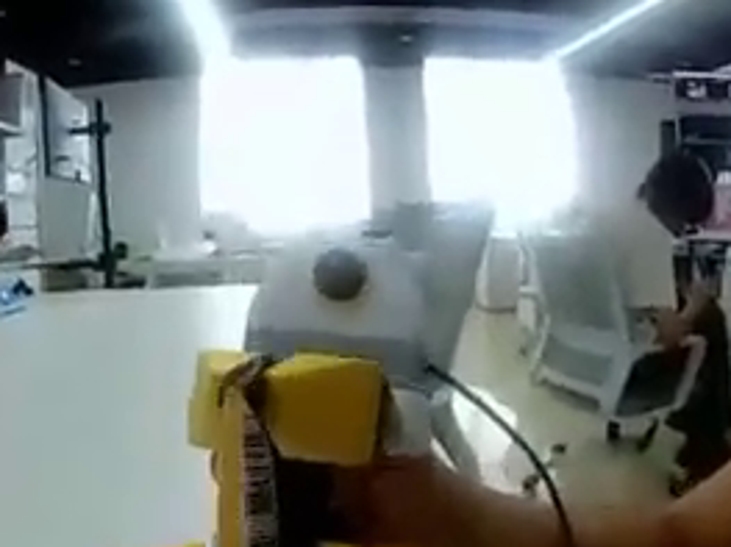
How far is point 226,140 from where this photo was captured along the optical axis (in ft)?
16.419

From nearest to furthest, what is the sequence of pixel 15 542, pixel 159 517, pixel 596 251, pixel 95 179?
pixel 15 542 → pixel 159 517 → pixel 596 251 → pixel 95 179

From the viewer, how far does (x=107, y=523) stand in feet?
1.297

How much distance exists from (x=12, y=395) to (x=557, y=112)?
5506mm

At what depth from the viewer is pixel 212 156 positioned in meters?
4.991

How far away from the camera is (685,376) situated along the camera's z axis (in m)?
1.693

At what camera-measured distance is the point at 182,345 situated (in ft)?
3.497

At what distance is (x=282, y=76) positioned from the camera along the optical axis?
16.602 ft

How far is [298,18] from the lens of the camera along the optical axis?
184.35 inches

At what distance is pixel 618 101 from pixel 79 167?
5.159 m

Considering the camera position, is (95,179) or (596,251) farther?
(95,179)

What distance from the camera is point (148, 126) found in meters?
4.922

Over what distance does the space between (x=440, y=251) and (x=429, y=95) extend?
4.357 m

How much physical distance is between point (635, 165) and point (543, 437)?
4.107 m

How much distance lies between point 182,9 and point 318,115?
1.522 m

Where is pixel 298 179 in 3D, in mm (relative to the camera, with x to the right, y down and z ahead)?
(-575, -825, 5088)

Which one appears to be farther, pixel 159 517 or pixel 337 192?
pixel 337 192

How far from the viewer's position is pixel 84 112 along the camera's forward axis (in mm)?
2193

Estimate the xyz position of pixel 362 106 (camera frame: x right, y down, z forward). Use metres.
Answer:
(-0.003, -1.483, 5.132)

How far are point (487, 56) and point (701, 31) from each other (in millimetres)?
2149

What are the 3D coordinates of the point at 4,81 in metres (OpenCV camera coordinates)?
(-2.880, -1.592, 3.958)

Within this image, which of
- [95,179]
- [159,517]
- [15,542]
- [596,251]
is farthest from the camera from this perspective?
[95,179]
